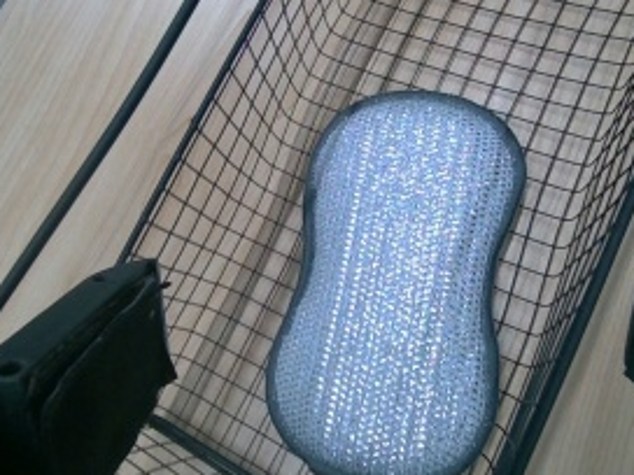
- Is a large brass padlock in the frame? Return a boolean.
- false
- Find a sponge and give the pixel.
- (399, 308)
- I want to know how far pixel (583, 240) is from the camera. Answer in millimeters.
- About 208 millimetres from the camera.
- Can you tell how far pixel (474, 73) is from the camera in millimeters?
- Roughly 241 millimetres from the viewpoint.
